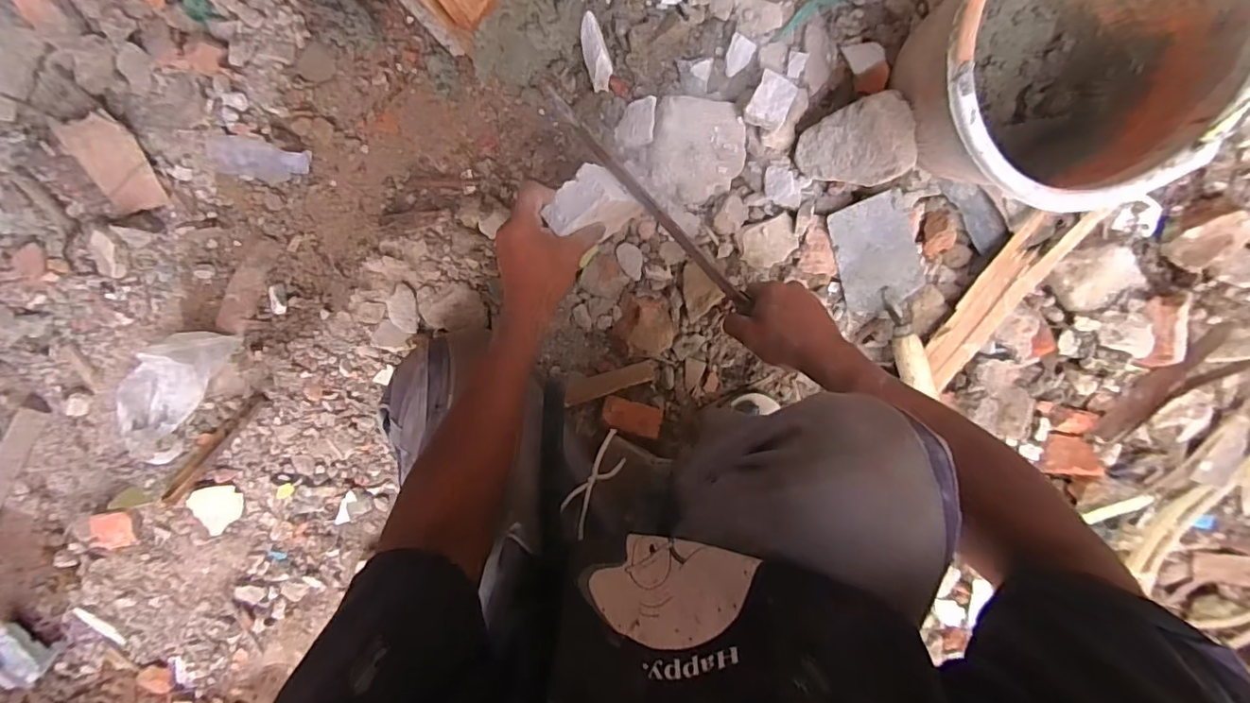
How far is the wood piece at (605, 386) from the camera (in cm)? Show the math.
Opposite edges: (564, 396), (656, 367)
Physical size ≈ 12.3 cm
Size in pixels = √((656 − 564)² + (396 − 367)²) = 96 px
Focal length ≈ 530 px
Depth = focal length × physical size / size in pixels = 530 × 12.3 / 96 = 67.9 cm
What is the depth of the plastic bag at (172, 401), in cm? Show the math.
Opposite edges: (201, 331), (130, 456)
Physical size ≈ 18.4 cm
Size in pixels = √((201 − 130)² + (456 − 331)²) = 144 px
Depth = focal length × physical size / size in pixels = 530 × 18.4 / 144 = 67.7 cm
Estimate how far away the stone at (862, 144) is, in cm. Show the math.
Opposite edges: (795, 148), (917, 148)
Physical size ≈ 13.0 cm
Size in pixels = 917 − 795 = 122 px
Depth = focal length × physical size / size in pixels = 530 × 13.0 / 122 = 56.5 cm
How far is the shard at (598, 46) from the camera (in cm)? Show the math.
Opposite edges: (583, 14), (607, 91)
Physical size ≈ 8.7 cm
Size in pixels = √((607 − 583)² + (91 − 14)²) = 81 px
Depth = focal length × physical size / size in pixels = 530 × 8.7 / 81 = 56.9 cm
